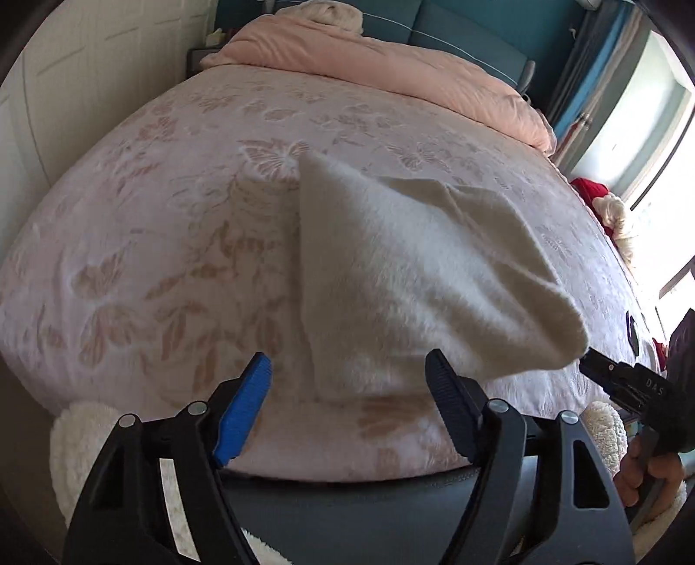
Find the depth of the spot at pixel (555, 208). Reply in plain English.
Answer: The camera sees the spot at pixel (555, 208) at a depth of 637 mm.
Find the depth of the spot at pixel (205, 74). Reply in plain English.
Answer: The camera sees the spot at pixel (205, 74) at a depth of 556 mm.
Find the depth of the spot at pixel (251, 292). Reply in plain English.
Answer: The camera sees the spot at pixel (251, 292) at a depth of 221 mm.
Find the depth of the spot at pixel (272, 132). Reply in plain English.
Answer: The camera sees the spot at pixel (272, 132) at a depth of 392 mm.
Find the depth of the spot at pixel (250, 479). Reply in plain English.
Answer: The camera sees the spot at pixel (250, 479) at a depth of 149 mm.
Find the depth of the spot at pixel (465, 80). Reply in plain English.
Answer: The camera sees the spot at pixel (465, 80) at a depth of 882 mm.
